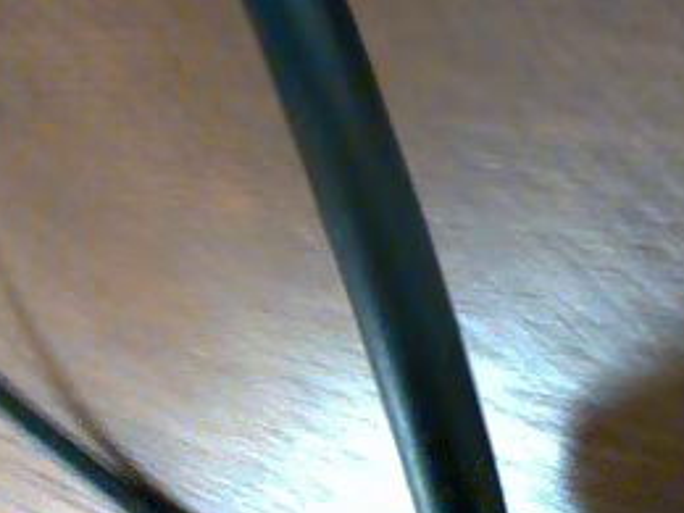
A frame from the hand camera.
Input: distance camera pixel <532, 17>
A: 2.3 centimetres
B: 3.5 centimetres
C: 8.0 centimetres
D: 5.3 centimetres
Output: C
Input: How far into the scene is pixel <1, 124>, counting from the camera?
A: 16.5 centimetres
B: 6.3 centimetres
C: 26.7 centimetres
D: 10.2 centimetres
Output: A
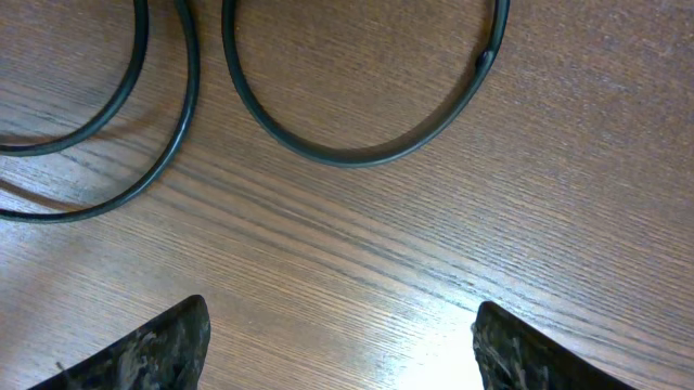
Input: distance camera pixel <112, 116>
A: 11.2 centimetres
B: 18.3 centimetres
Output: B
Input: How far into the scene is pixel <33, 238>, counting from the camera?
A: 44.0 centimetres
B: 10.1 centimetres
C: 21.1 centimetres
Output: C
